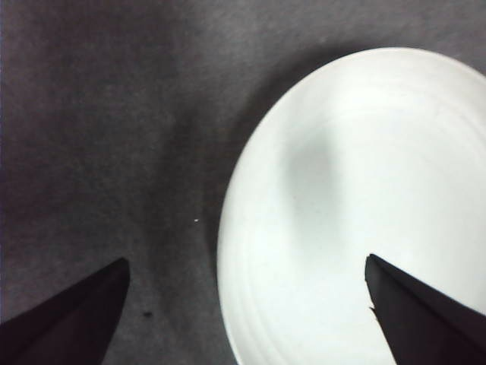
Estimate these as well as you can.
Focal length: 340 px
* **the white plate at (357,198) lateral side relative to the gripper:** Right.
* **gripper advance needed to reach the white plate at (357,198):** 3 in.
